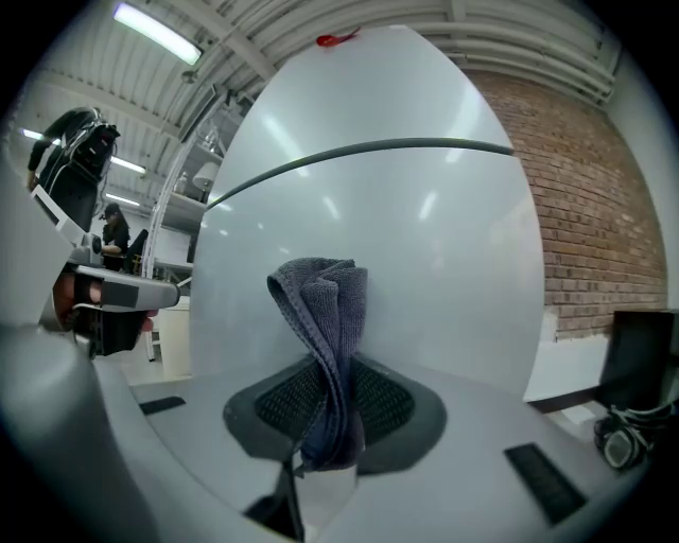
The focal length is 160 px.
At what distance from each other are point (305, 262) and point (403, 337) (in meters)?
0.091

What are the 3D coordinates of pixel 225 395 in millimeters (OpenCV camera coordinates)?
(-179, 193, 185)

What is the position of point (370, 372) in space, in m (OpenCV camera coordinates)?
(0.017, 0.054, 0.078)

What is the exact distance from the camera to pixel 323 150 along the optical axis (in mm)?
154

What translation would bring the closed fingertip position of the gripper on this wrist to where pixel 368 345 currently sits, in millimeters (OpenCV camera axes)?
(30, 3, 12)

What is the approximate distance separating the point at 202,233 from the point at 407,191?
37.2 centimetres

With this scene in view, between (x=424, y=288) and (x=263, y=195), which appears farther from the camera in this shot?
(x=263, y=195)

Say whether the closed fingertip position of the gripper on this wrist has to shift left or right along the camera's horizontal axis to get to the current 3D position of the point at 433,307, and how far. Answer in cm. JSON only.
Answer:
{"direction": "right", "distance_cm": 7.5}

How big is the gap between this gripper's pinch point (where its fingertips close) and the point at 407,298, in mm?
68

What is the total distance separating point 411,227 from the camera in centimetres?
11.5

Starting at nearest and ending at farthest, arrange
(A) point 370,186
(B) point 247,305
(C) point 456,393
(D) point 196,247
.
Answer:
1. (C) point 456,393
2. (A) point 370,186
3. (B) point 247,305
4. (D) point 196,247

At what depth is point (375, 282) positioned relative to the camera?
0.397ft

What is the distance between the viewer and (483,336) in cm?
8.8

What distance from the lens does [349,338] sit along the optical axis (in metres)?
0.102

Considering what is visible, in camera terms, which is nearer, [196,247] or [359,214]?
[359,214]

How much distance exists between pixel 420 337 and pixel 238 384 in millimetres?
232

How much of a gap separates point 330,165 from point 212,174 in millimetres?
1310

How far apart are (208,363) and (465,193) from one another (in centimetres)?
41.0

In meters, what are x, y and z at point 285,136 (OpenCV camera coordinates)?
(-0.079, -0.207, 0.191)

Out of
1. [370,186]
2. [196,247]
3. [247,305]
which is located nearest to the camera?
[370,186]

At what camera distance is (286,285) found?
9.9 cm

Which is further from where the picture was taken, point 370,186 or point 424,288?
point 370,186

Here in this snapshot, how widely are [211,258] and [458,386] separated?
0.351 m

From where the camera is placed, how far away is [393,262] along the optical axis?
0.387 feet

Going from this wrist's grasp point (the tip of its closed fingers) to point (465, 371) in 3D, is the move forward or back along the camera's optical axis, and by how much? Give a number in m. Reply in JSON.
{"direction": "back", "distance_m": 0.019}

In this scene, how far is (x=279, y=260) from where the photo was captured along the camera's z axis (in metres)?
0.158

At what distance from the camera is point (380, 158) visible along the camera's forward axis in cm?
12.9
